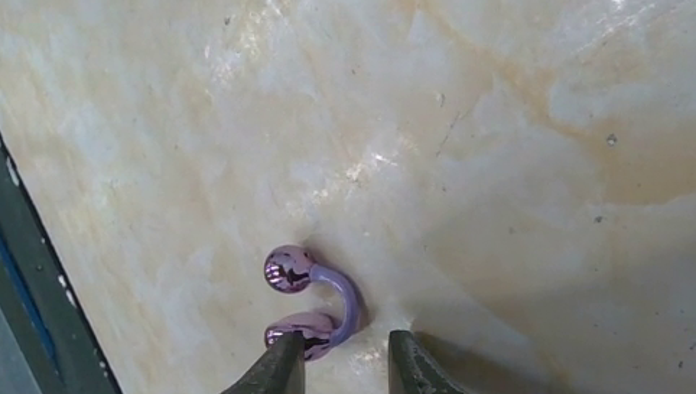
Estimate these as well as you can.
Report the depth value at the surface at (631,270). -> Roughly 0.10 m
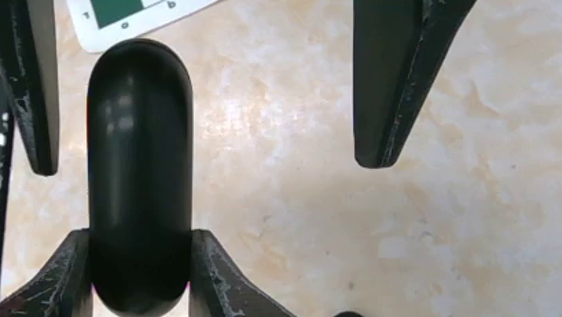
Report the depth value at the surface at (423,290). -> Roughly 0.34 m
